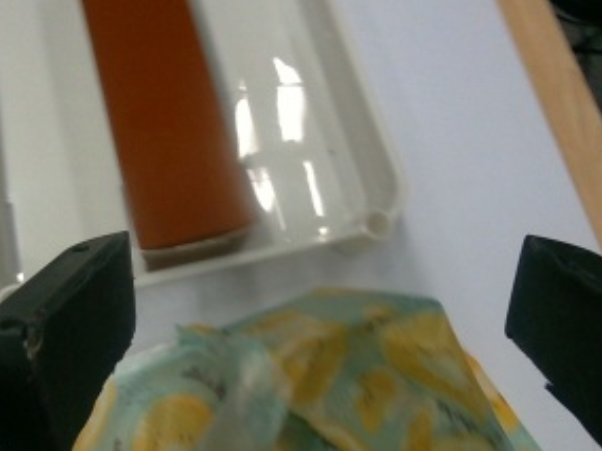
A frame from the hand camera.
The z-distance from the camera to the bag at pixel x=335, y=405 is 8.0 in.
The z-distance from the camera to the spot at x=287, y=263 is 9.7 in.
The z-distance from the camera to the spot at x=202, y=149 is 7.6 in.
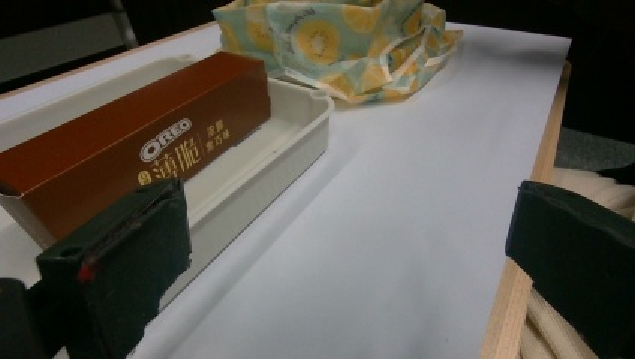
The z-distance from the camera to the brown Oreo box at pixel x=135, y=150 is 7.8 in.
The z-distance from the camera to the spot at x=408, y=267 is 7.3 in.
The z-distance from the camera to the spot at x=511, y=268 is 7.2 in.
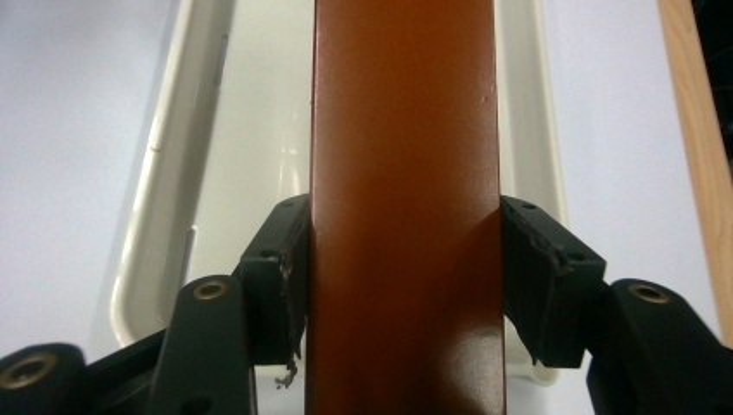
The z-distance from the camera to the tray at pixel x=163, y=215 is 6.5 in.
The z-distance from the camera to the box at pixel x=407, y=173 is 3.3 in.
The z-distance from the camera to the spot at x=564, y=241 is 2.9 in.
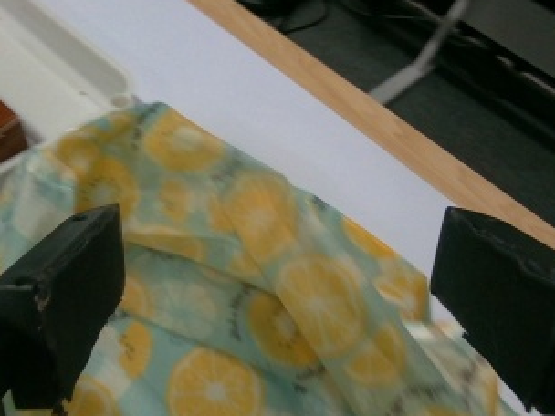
The z-distance from the camera to the white tray at pixel x=72, y=64 is 11.8 in.
The z-distance from the camera to the spot at x=364, y=115 is 16.5 in.
The z-distance from the camera to the spot at x=428, y=52 is 62.8 in.
